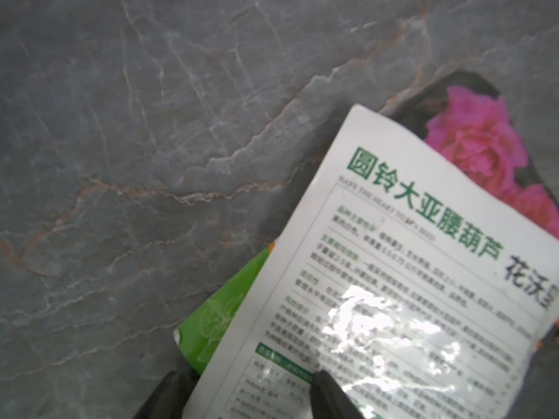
closest to end effector among the glossy white-backed packet seen at (399, 319) and the pink-flower packet seen at (481, 138) ... The glossy white-backed packet.
